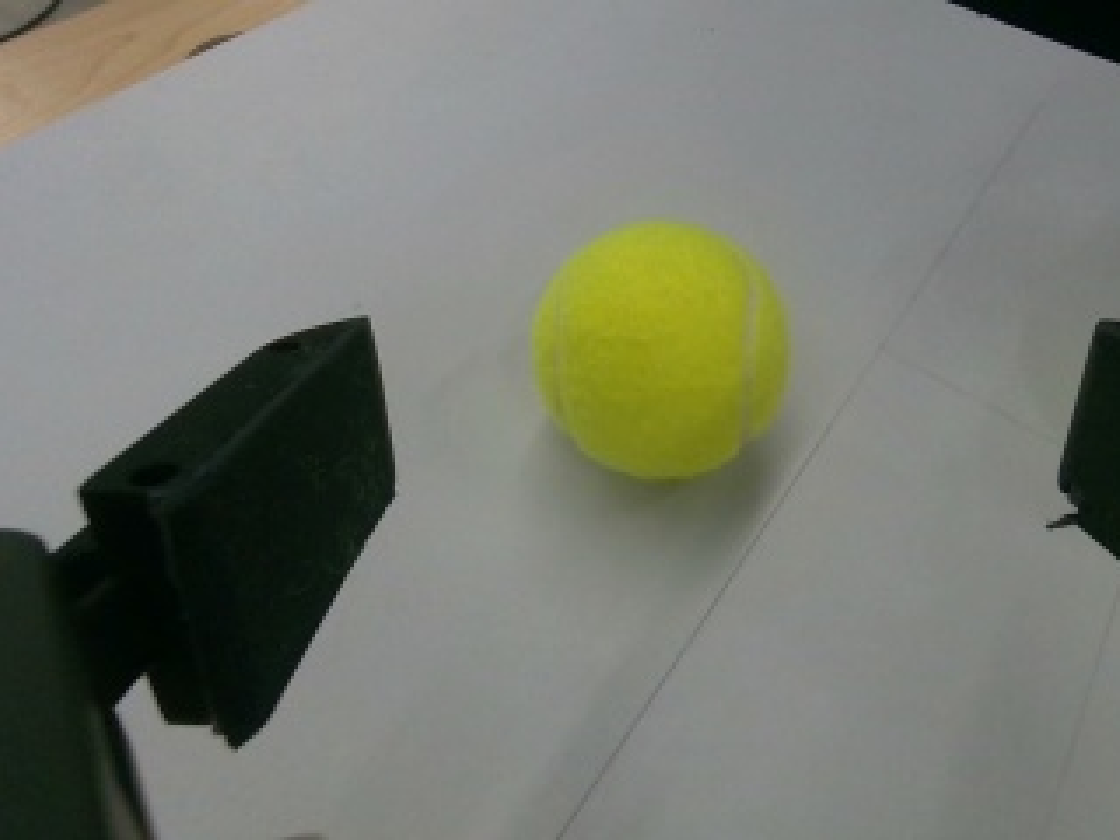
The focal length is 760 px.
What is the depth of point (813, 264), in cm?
27.5
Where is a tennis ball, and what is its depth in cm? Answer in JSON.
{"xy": [659, 320], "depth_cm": 16.8}
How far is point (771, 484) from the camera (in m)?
0.217
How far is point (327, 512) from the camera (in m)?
0.079
